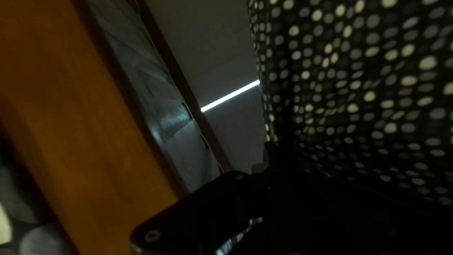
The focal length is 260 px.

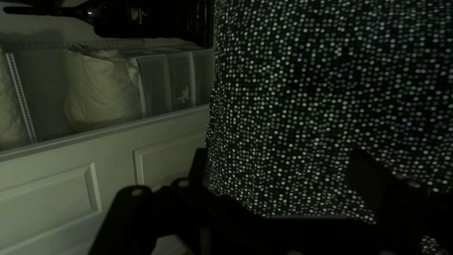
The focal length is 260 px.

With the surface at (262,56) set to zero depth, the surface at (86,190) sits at 0.8 meters.
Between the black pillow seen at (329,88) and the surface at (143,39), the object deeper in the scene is the surface at (143,39).
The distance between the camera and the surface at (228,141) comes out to 0.4 meters.
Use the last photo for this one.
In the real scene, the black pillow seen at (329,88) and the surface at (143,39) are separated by 1.6 meters, point to point.
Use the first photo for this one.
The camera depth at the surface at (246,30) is 1.2 meters.
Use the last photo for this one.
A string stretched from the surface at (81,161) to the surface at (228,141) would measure 0.9 meters.
